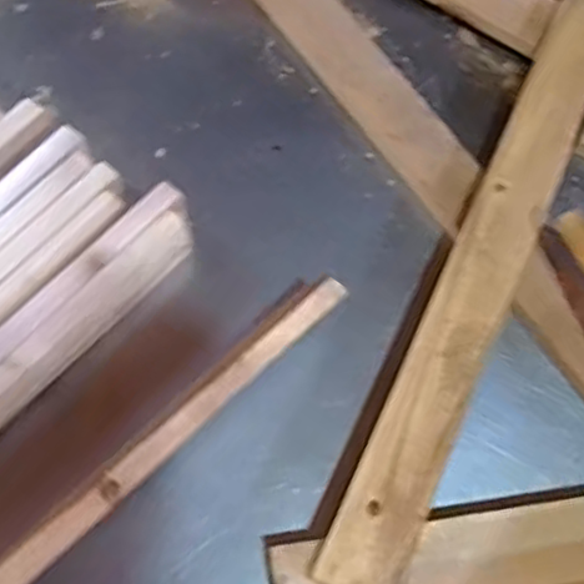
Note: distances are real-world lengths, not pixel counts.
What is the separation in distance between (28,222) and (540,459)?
399mm

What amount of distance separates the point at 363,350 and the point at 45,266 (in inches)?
9.25

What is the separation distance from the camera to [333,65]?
63.0 centimetres

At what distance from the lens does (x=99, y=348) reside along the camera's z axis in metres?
0.575

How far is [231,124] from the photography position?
642mm

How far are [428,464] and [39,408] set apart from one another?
274 millimetres

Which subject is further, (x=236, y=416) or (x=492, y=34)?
(x=492, y=34)

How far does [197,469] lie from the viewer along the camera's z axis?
0.548 m

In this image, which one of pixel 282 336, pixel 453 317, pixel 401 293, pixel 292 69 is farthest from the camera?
pixel 292 69

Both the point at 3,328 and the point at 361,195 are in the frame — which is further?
the point at 361,195

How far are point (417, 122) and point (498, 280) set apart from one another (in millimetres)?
156

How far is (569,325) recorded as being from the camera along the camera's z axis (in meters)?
0.575

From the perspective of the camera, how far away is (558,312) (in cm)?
57.7

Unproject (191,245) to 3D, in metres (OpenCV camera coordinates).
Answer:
(-0.076, -0.035, 0.591)

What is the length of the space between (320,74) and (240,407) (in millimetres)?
271

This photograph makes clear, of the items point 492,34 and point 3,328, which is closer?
point 3,328

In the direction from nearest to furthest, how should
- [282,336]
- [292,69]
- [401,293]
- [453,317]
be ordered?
[282,336] → [453,317] → [401,293] → [292,69]

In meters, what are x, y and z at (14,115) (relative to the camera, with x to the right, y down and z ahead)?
(-0.204, -0.130, 0.571)

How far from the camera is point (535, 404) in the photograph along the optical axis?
1.881ft

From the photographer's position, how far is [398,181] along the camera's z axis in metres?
0.629

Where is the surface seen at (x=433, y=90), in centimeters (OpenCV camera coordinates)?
(12.0, -17.1, 66.4)

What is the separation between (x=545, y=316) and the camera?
1.898 feet

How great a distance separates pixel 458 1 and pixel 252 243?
28.9 cm
